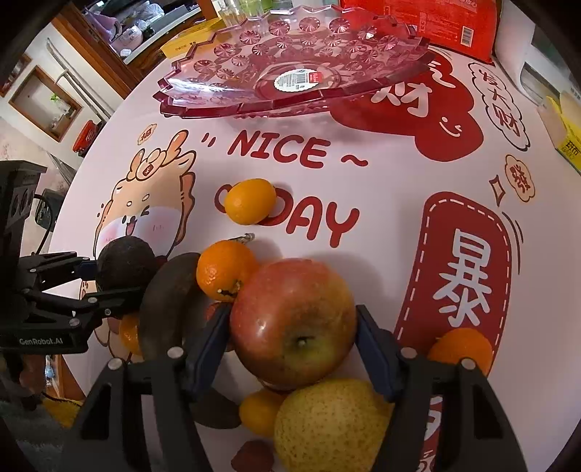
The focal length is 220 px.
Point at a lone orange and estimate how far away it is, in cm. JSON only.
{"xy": [251, 202], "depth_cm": 14.0}
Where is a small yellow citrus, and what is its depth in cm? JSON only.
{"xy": [260, 410], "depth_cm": 10.5}
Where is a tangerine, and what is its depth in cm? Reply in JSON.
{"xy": [225, 271], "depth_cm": 12.2}
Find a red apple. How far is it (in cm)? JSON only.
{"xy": [294, 322], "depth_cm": 8.7}
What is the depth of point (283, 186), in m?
0.17
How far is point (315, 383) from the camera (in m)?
0.09
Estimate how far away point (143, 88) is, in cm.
31.9
